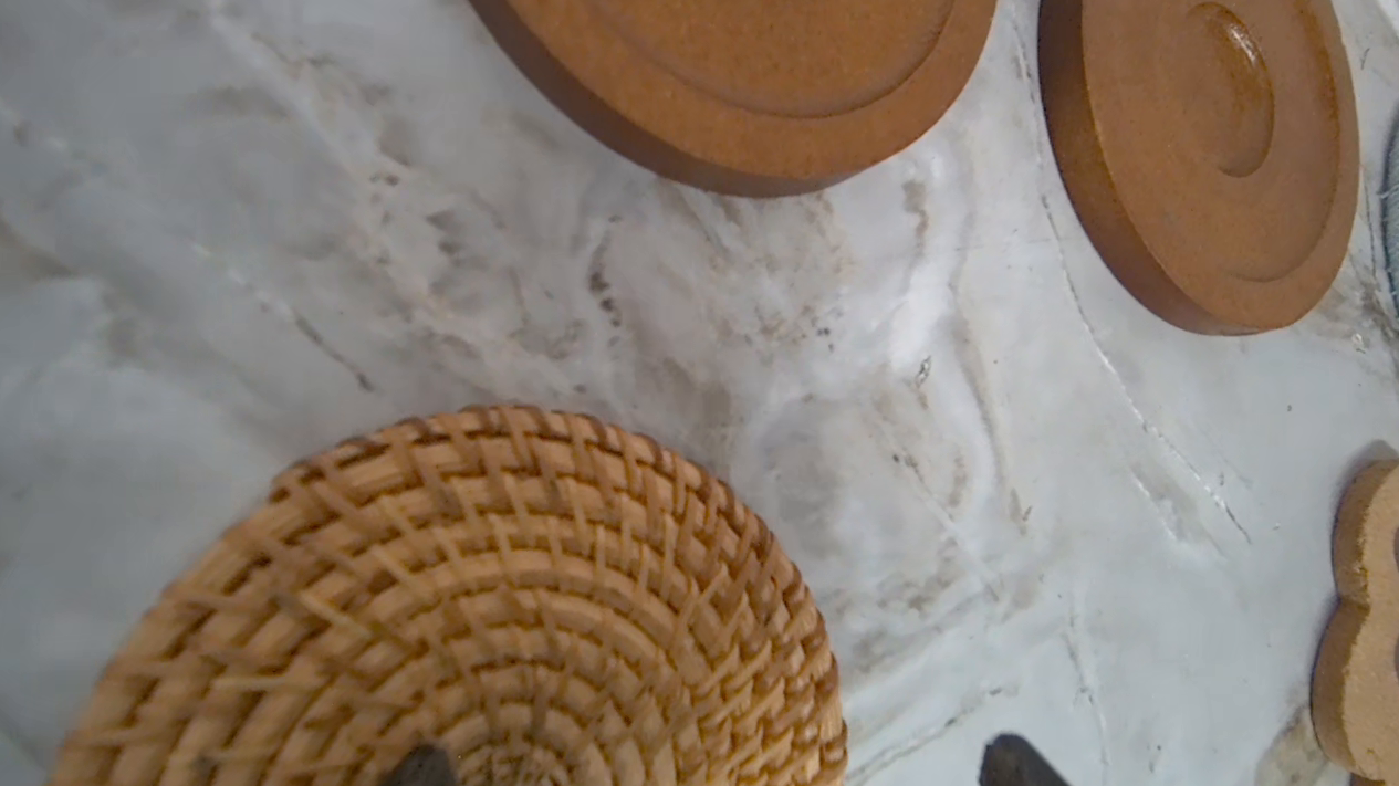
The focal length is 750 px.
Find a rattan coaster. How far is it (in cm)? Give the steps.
Location: (502, 587)
Endpoints: (90, 701), (839, 701)
Apparent size = 839 - 90 = 749 px
Physical size ~ 10.0 cm
Depth = focal length * physical size / apparent size = 750 * 10.0 / 749 = 10.0 cm
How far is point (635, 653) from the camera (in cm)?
10.8
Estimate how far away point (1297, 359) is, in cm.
19.9
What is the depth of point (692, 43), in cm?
11.6
